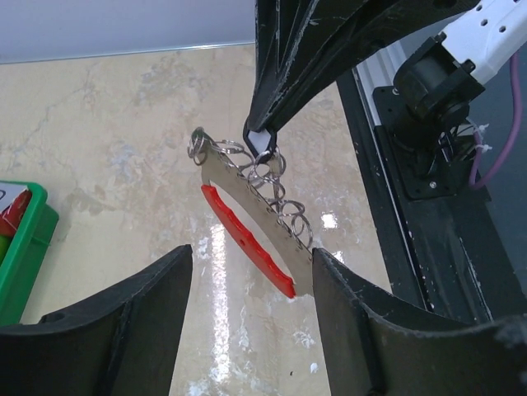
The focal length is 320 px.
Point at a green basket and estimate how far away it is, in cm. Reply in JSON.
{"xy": [20, 264], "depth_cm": 36.1}
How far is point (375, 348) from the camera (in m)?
0.07
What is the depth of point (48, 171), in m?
0.46
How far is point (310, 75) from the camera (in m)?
0.16
